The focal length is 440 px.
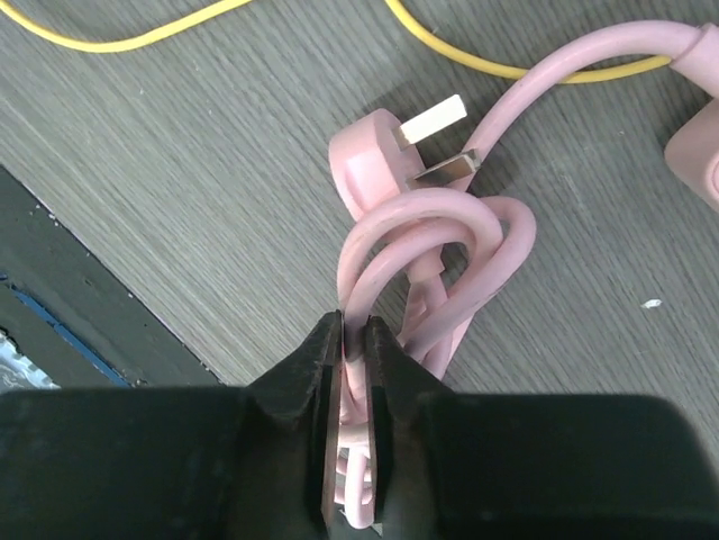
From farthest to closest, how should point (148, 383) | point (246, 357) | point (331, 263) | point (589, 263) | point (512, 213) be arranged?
point (148, 383)
point (246, 357)
point (331, 263)
point (589, 263)
point (512, 213)

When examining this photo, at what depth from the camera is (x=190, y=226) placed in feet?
0.59

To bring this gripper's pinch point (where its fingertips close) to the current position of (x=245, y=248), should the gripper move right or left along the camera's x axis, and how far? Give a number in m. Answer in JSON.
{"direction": "left", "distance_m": 0.044}

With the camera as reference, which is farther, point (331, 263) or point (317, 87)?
point (331, 263)

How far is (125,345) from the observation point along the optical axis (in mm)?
231

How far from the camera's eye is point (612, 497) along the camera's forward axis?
0.03m

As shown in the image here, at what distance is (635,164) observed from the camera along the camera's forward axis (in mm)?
127

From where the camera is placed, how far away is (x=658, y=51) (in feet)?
0.33

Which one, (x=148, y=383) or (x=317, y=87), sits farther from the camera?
(x=148, y=383)

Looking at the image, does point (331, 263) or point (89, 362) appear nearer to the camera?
point (331, 263)

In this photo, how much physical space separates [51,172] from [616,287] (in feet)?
0.74

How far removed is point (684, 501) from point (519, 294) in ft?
0.44

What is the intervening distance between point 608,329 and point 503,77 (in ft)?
0.32

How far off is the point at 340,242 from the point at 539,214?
70mm

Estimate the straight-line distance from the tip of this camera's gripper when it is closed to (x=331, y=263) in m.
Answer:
0.03

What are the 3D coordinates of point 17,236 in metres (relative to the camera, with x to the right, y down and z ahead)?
(-0.163, -0.016, 0.206)

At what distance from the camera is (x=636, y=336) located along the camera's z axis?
0.514ft

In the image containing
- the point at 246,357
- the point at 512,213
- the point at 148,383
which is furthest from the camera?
the point at 148,383

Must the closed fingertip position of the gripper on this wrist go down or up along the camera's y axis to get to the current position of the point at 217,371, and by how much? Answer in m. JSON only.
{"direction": "down", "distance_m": 0.034}

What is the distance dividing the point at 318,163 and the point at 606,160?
90 mm

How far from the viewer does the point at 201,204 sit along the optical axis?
17.2cm

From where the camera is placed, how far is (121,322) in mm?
222

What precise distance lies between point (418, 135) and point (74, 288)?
18.9 centimetres

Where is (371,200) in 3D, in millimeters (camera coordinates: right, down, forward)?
(3, -19, 123)

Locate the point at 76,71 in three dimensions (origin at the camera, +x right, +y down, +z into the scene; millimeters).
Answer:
(-101, -71, 155)

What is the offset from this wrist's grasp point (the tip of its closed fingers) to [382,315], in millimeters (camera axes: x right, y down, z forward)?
(11, 1, 30)

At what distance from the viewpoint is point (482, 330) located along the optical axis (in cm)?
17.1
